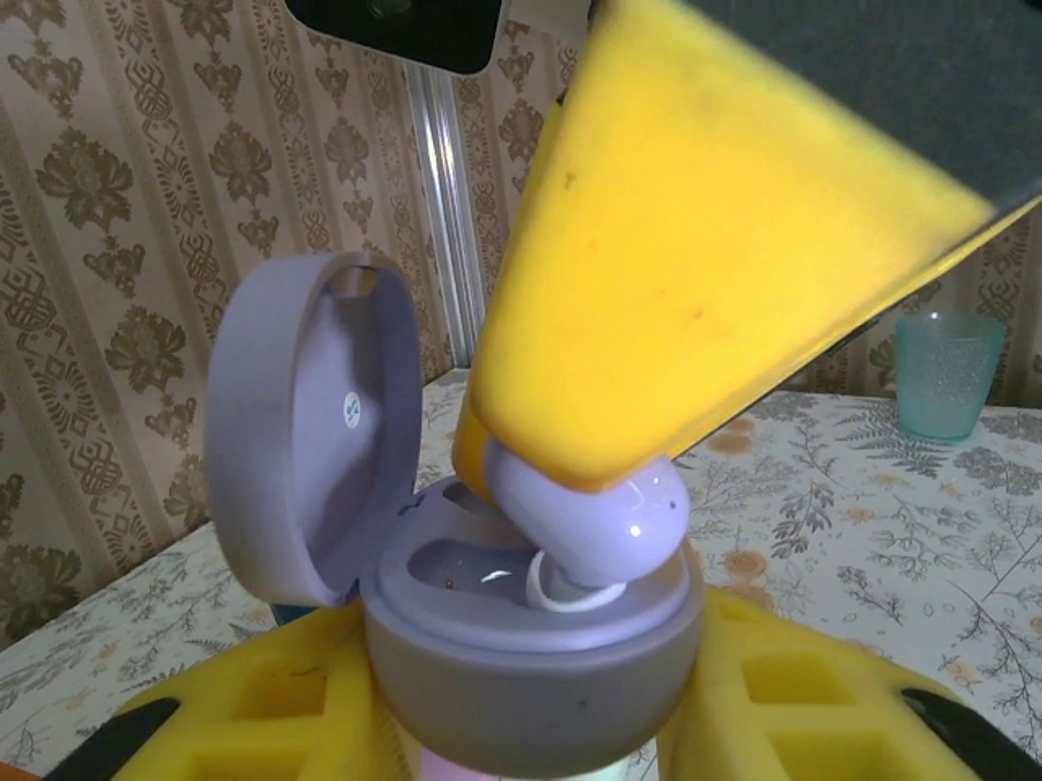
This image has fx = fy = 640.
- the lid depth value: 0.076 m.
- farther from camera (the teal cup vs the lavender charging case): The teal cup.
- the teal cup longest dimension: 0.108 m.
- true distance the teal cup @ <950, 353> to the lavender charging case @ <515, 690>: 0.566 m.
